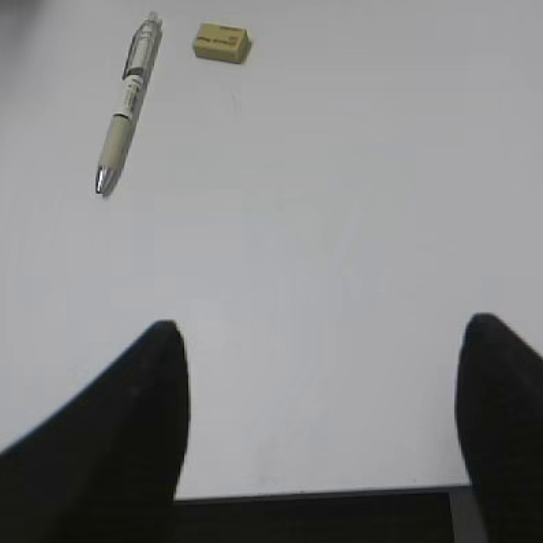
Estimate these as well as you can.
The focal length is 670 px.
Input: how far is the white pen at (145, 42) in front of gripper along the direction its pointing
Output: 360 millimeters
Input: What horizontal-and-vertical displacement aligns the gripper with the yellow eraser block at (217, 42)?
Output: left: 62 millimeters, up: 5 millimeters
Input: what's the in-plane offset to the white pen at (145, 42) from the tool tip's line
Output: left: 112 millimeters, up: 2 millimeters
